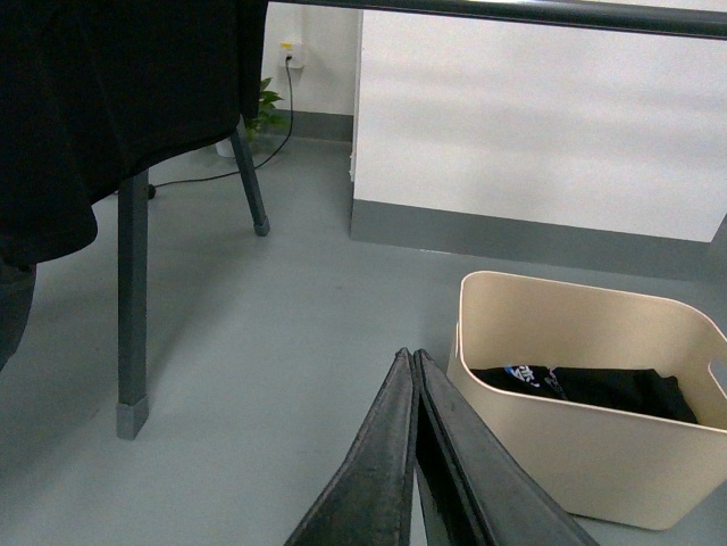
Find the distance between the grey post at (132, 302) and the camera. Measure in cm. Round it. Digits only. 64
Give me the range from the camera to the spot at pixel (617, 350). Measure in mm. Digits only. 748
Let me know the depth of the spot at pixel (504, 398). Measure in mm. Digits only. 505
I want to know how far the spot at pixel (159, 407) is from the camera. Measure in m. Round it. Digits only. 0.73
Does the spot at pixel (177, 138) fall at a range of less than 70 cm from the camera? yep
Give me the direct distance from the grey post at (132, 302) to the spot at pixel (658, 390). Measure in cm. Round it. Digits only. 79
